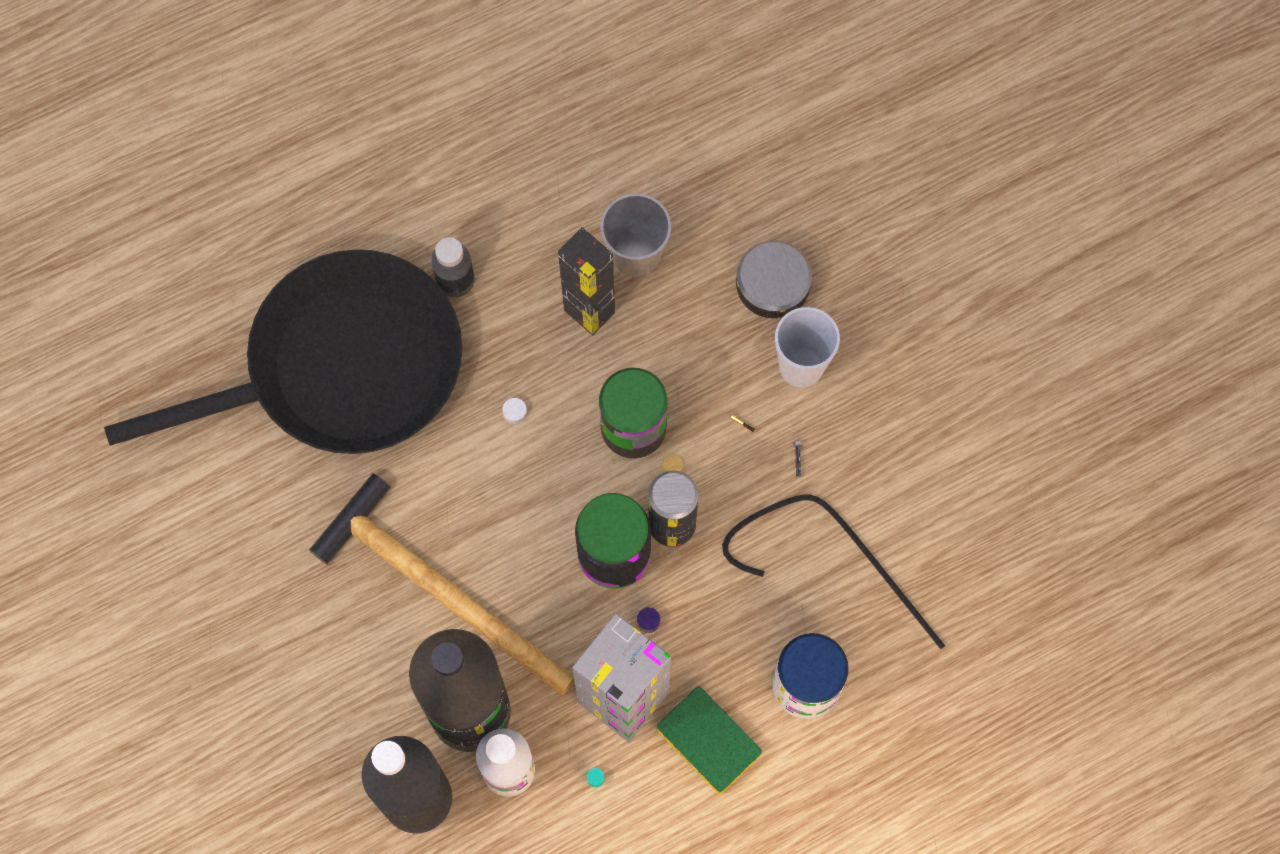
<question>Is it the case that the cup at pixel (805,345) lies farther from the camera than the bottle at pixel (407,784)? Yes or no?</question>
<answer>Yes.</answer>
<question>Need depth of the can at pixel (633,412) from the camera.</question>
<answer>About 2.53 meters.</answer>
<question>Estimate the camera's range to pixel (737,531).</question>
<answer>About 2.60 meters.</answer>
<question>What's the depth of pixel (1270,583) in this frame?</question>
<answer>About 2.59 meters.</answer>
<question>At what distance from the camera does pixel (606,655) appear?</question>
<answer>About 2.35 meters.</answer>
<question>Please estimate how far the cup at pixel (805,345) lies from the bottle at pixel (407,784).</question>
<answer>About 0.70 meters.</answer>
<question>distance the can at pixel (633,412) and pixel (675,853)</question>
<answer>About 0.47 meters.</answer>
<question>How far is pixel (0,515) from where the picture was taken?</question>
<answer>About 2.61 meters.</answer>
